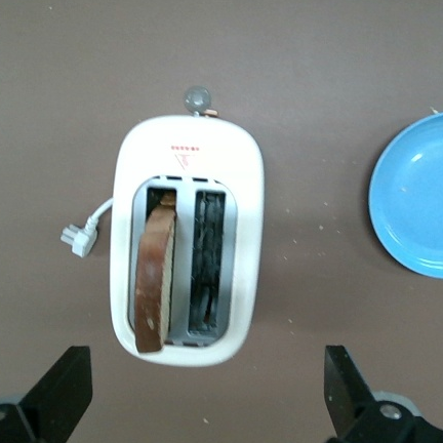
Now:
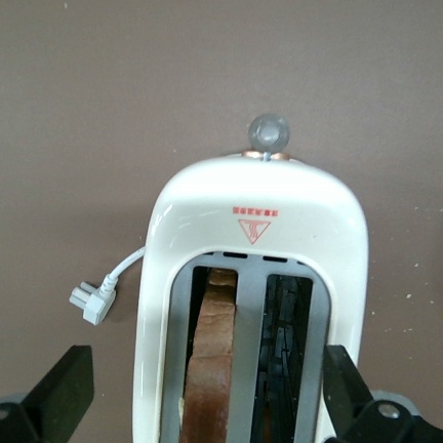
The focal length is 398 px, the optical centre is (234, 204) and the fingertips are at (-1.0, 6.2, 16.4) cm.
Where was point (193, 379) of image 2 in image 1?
[143, 240]
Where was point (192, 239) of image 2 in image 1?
[145, 168]
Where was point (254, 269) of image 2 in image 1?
[187, 187]
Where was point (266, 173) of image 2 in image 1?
[192, 124]
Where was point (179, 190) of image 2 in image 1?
[135, 136]
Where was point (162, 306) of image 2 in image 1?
[127, 213]
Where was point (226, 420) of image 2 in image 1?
[163, 262]
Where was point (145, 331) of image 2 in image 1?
[116, 230]
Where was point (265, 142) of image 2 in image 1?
[195, 105]
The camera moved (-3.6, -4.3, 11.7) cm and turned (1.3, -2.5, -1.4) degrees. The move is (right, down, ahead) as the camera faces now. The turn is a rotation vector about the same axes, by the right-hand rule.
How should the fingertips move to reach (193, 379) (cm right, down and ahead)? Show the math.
Same point in image 1: (143, 240)
Lens distortion: small
Corrected for the turn = (143, 240) rotated by (-1.3, 2.5, 1.4) degrees = (160, 247)
Shift in y = 247 - 379 = -132 px
Pixels from centre = 247 - 204 = 43 px
Depth = (focal length * move down - pixels from centre * move ahead) / shift = (398 * (-4.3) - 43 * 11.7) / (-132) = (-1711.4 - 503.1) / (-132) = -2214.5 / (-132) = 16.8 cm
Right of the camera = (x - centre x) * depth / focal length = (193 - 234) * 16.8 / 398 = -1.7 cm
Down from the camera = (y - centre y) * depth / focal length = (379 - 204) * 16.8 / 398 = 7.4 cm
From the fingertips = (right, down, depth) - fingertips = (-1.7, 7.4, 16.8) - (-1.0, 6.2, 16.4) = (-0.7, 1.2, 0.4) cm
Is that point where the fingertips would close? maybe
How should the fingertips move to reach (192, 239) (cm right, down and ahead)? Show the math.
Same point in image 1: (145, 168)
Lens distortion: small
Corrected for the turn = (145, 168) rotated by (-1.3, 2.5, 1.4) degrees = (164, 175)
Shift in y = 175 - 239 = -64 px
Pixels from centre = 175 - 204 = -29 px
Depth = (focal length * move down - pixels from centre * move ahead) / shift = (398 * (-4.3) - (-29) * 11.7) / (-64) = (-1711.4 - (-339.3)) / (-64) = -1372.1 / (-64) = 21.4 cm
Right of the camera = (x - centre x) * depth / focal length = (192 - 234) * 21.4 / 398 = -2.3 cm
Down from the camera = (y - centre y) * depth / focal length = (239 - 204) * 21.4 / 398 = 1.9 cm
From the fingertips = (right, down, depth) - fingertips = (-2.3, 1.9, 21.4) - (-1.0, 6.2, 16.4) = (-1.3, -4.3, 5.0) cm
Is that point where the fingertips would close? no
